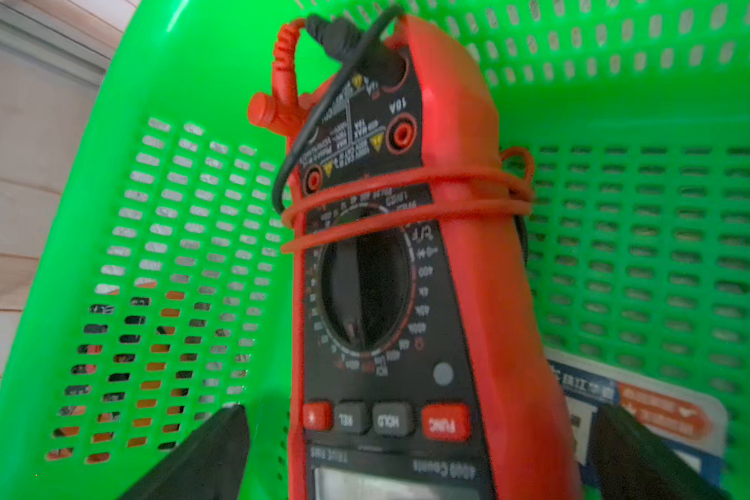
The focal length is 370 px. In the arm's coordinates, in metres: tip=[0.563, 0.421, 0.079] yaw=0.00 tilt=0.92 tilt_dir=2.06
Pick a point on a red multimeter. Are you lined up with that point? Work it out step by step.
Red multimeter: pixel (431, 442)
Where the gripper would land if lowered straight down: (425, 429)
Offset right in the picture ≈ 0.011 m
Offset up in the picture ≈ 0.001 m
Picture right, in the arm's axes = (cos(yaw), sin(yaw)) = (cos(0.00), sin(0.00)) = (1.000, 0.000)
Picture up, in the arm's axes = (-sin(yaw), cos(yaw)) = (0.000, 1.000)
Move = offset right × picture right + offset up × picture up = 0.011 × (1.000, 0.000) + 0.001 × (0.000, 1.000) = (0.011, 0.001) m
Goal = tip + move = (0.563, 0.421) + (0.011, 0.001) = (0.574, 0.422) m
Length of the move = √(0.011² + 0.001²) = 0.011 m
Lined up (within 0.02 m)? 0.011 < 0.02, so yes
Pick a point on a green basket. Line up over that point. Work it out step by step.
Green basket: pixel (675, 25)
Where the gripper would land if lowered straight down: (425, 429)
Offset right in the picture ≈ 0.072 m
Offset up in the picture ≈ 0.103 m
Picture right, in the arm's axes = (cos(yaw), sin(yaw)) = (cos(0.00), sin(0.00)) = (1.000, 0.000)
Picture up, in the arm's axes = (-sin(yaw), cos(yaw)) = (0.000, 1.000)
Move = offset right × picture right + offset up × picture up = 0.072 × (1.000, 0.000) + 0.103 × (0.000, 1.000) = (0.072, 0.103) m
Goal = tip + move = (0.563, 0.421) + (0.072, 0.103) = (0.635, 0.524) m
Length of the move = √(0.072² + 0.103²) = 0.126 m
Already lined up (within 0.02 m)? 0.126 ≥ 0.02, so no
